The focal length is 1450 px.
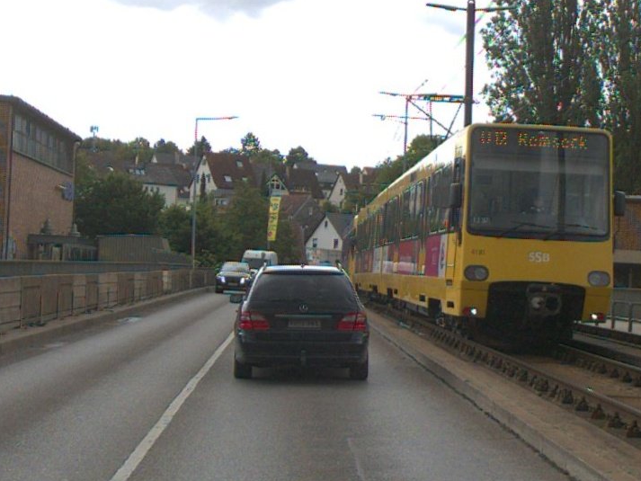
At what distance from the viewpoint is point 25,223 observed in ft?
252

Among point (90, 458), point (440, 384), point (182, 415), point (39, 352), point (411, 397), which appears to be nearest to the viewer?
point (90, 458)

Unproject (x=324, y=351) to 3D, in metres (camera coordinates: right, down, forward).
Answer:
(0.04, 1.32, 17.98)

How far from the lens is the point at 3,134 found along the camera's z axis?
237 feet

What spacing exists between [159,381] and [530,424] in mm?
7233

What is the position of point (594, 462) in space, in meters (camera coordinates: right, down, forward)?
(1.95, 1.51, 10.33)

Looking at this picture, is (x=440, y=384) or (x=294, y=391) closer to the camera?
(x=294, y=391)

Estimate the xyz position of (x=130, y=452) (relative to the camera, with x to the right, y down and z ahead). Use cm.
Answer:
(-155, 165, 1186)

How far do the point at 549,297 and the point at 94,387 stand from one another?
26.6ft

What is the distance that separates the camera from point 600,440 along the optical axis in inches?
459

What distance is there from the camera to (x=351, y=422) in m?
14.4

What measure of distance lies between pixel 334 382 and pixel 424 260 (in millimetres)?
9996

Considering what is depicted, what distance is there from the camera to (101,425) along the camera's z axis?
1366 cm

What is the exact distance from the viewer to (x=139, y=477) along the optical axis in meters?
10.5

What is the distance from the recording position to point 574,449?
36.2ft

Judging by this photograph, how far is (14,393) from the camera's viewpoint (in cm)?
1697

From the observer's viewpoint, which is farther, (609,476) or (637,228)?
(637,228)

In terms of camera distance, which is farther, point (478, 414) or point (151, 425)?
point (478, 414)

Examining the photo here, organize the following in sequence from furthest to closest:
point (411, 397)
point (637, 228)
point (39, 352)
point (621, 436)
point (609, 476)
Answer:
point (637, 228) → point (39, 352) → point (411, 397) → point (621, 436) → point (609, 476)

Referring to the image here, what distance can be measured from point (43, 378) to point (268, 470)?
8.87 m

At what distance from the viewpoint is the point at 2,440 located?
12.6 m

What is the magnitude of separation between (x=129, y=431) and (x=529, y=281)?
37.3 ft

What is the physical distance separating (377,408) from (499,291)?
8561mm
